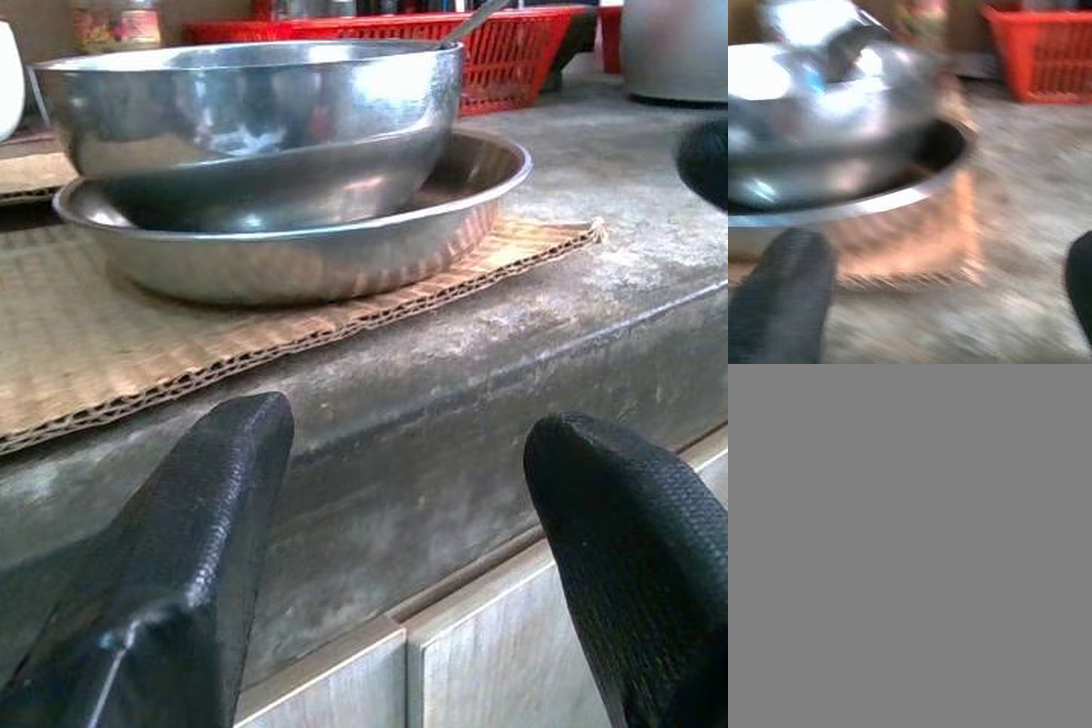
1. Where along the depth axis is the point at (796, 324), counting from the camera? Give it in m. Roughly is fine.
0.07
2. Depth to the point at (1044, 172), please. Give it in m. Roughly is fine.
0.30
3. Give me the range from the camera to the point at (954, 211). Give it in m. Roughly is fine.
0.22
